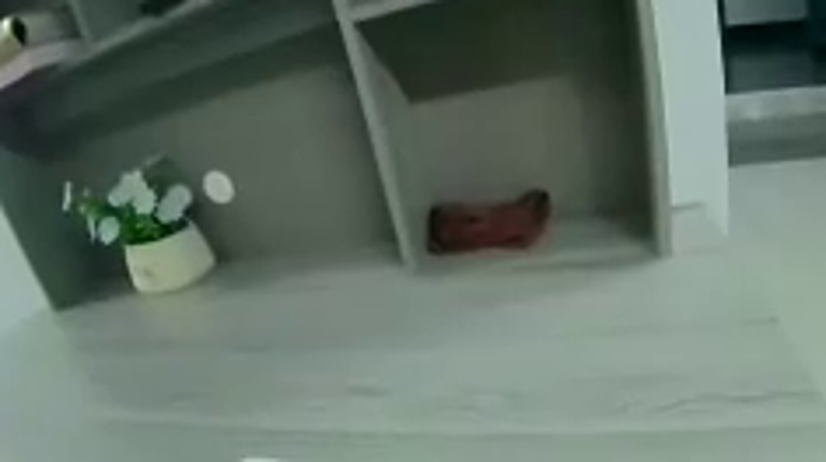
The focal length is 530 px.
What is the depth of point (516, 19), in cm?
49.8
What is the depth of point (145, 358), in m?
0.535
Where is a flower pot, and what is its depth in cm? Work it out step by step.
Location: (166, 264)
Edges: (130, 276), (210, 249)
Size in pixels = √((210 − 130)² + (276 − 249)²) = 84 px
Physical size ≈ 12.0 cm
Distance = focal length × physical size / size in pixels = 530 × 12.0 / 84 = 75.7 cm
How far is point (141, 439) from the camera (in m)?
0.401
